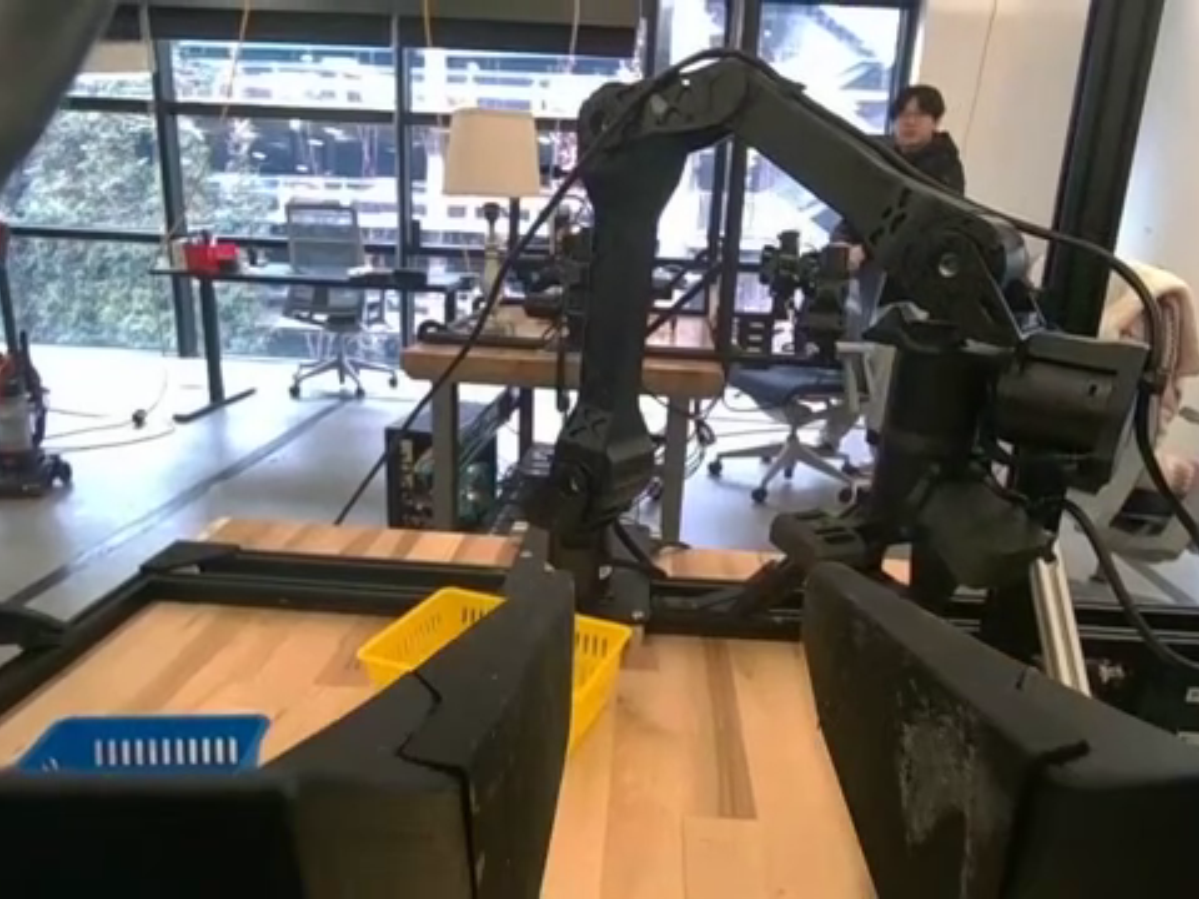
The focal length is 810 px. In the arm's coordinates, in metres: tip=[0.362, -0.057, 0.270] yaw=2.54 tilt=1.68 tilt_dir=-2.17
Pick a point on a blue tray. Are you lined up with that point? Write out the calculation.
Blue tray: at (146, 745)
Spot straight below the gripper: below the picture
Offset right in the picture ≈ -0.256 m
Offset up in the picture ≈ 0.281 m
Picture right, in the arm's axes = (cos(yaw), sin(yaw)) = (cos(2.54), sin(2.54)) = (-0.824, 0.566)
Picture up, in the arm's axes = (-sin(yaw), cos(yaw)) = (-0.566, -0.824)
Move = offset right × picture right + offset up × picture up = -0.256 × (-0.824, 0.566) + 0.281 × (-0.566, -0.824) = (0.052, -0.376) m
Target = tip + move = (0.362, -0.057) + (0.052, -0.376) = (0.414, -0.433) m
Length of the move = √(0.052² + (-0.376)²) = 0.380 m
Lined up (within 0.02 m)? 0.380 ≥ 0.02, so no
